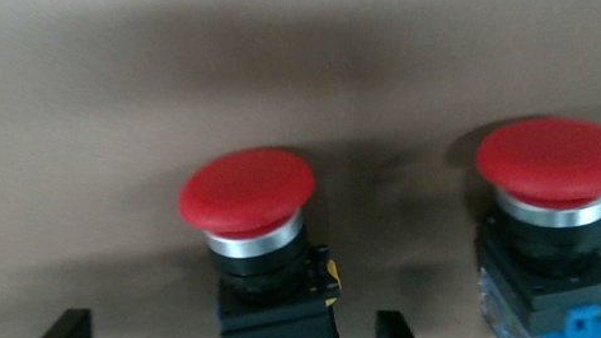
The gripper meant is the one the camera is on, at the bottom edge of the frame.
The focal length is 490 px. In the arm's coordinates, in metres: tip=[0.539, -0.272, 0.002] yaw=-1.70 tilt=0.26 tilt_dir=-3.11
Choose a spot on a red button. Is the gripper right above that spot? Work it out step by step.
Red button: pixel (245, 193)
Going straight down, the gripper lands at: (234, 322)
Offset right in the image ≈ 0.006 m
Offset up in the image ≈ 0.054 m
Image right, in the arm's axes = (cos(yaw), sin(yaw)) = (cos(-1.70), sin(-1.70)) = (-0.129, -0.992)
Image up, in the arm's axes = (-sin(yaw), cos(yaw)) = (0.992, -0.129)
Move = offset right × image right + offset up × image up = 0.006 × (-0.129, -0.992) + 0.054 × (0.992, -0.129) = (0.053, -0.013) m
New position = tip + move = (0.539, -0.272) + (0.053, -0.013) = (0.592, -0.285) m
Length of the move = √(0.053² + (-0.013)²) = 0.055 m
Lined up (within 0.02 m)? 0.055 ≥ 0.02, so no
